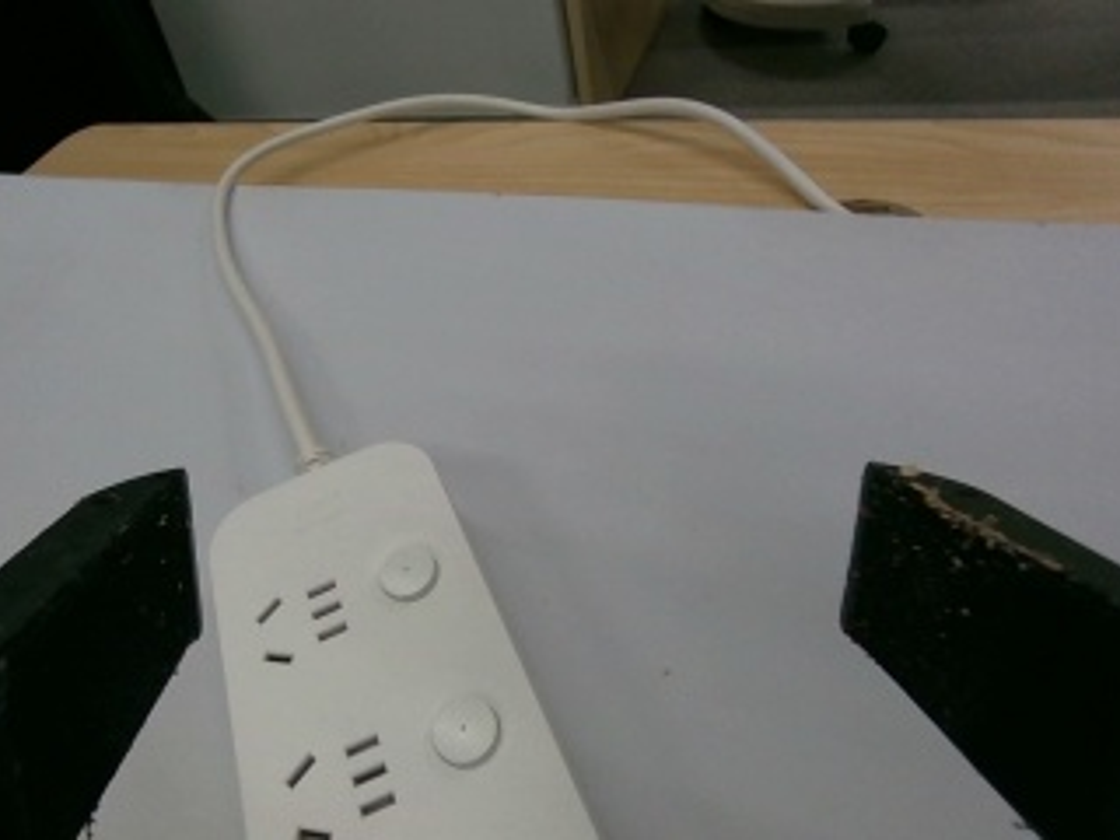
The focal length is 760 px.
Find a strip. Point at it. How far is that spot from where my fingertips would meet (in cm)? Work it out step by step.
Where the fingertips would meet: pixel (514, 463), depth ≈ 11.2 cm
Strip: pixel (390, 652), depth ≈ 17.3 cm
Forward = object depth - fingertip depth = 17.3 - 11.2 = 6.1 cm
Right of the fingertips ≈ -2.3 cm
Down from the fingertips ≈ 4.7 cm
Straight-line distance = sqrt(forward^2 + right^2 + down^2) = sqrt(6.1^2 + (-2.3)^2 + 4.7^2) = 8.0 cm
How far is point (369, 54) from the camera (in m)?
1.39
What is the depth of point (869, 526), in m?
0.09
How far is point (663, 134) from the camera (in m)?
0.35
